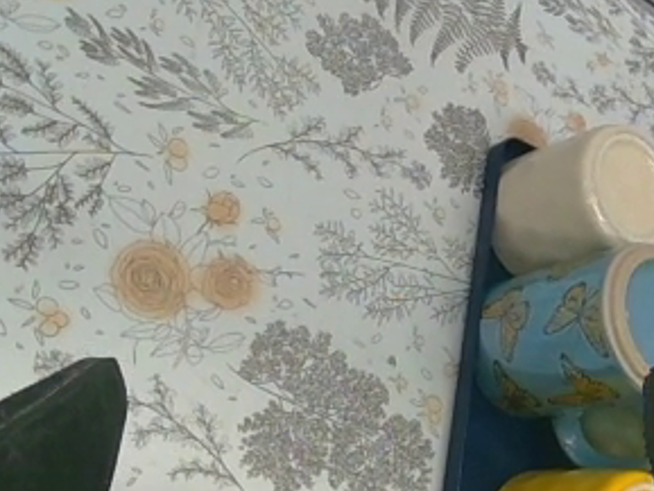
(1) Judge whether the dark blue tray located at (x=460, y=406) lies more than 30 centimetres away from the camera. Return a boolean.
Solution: true
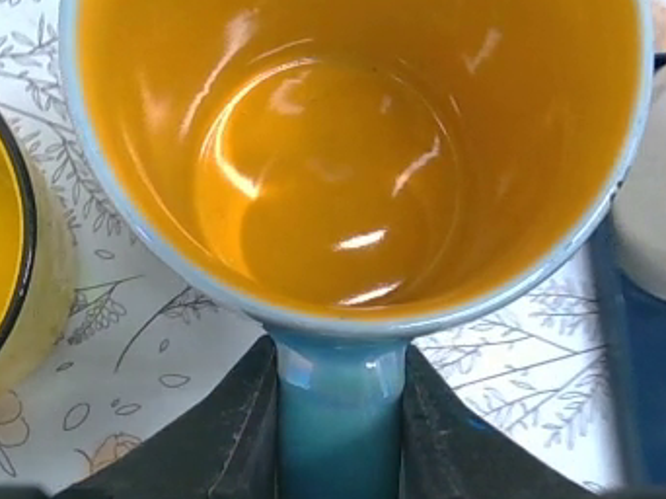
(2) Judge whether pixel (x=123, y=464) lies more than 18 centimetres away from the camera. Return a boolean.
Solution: false
